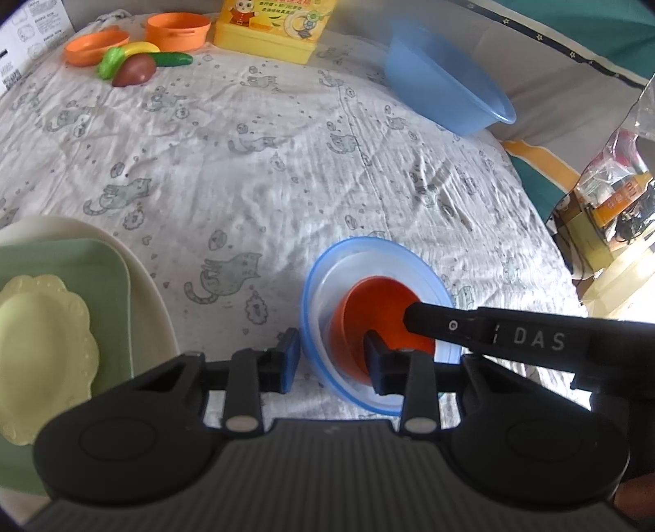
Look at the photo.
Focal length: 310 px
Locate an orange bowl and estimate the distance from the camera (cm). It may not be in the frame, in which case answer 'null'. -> <380, 323>, 16.1cm
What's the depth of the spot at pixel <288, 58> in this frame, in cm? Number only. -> 35.8
